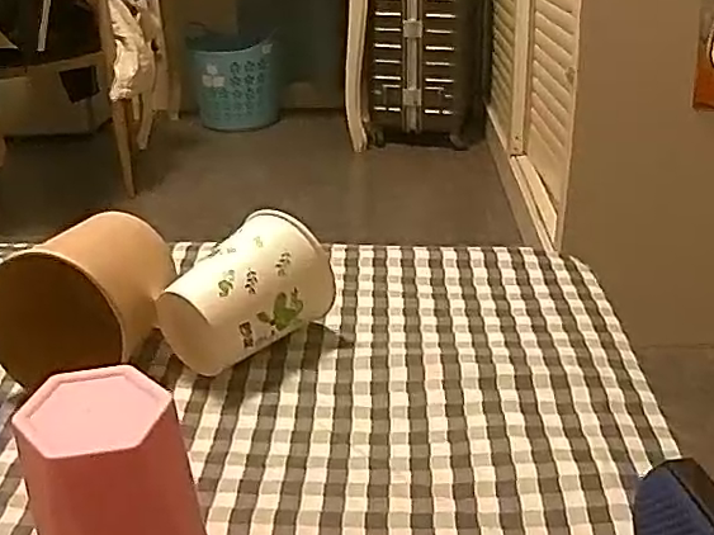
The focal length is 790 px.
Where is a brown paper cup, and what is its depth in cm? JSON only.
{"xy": [72, 304], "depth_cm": 43.8}
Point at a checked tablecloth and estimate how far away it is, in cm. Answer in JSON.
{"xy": [440, 521], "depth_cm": 30.9}
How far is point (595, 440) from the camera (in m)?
0.350
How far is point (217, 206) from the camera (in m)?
2.045
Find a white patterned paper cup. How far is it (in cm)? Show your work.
Pixel: (251, 288)
Endpoints: (161, 333), (326, 247)
Span in pixels = √((326 − 161)² + (333 − 247)²) = 186 px
Physical span ≈ 10.3 cm
Distance = focal length × physical span ÷ span in pixels = 790 × 10.3 ÷ 186 = 43.7 cm
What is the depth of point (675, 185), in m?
1.211
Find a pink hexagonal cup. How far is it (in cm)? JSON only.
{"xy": [124, 515], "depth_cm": 22.7}
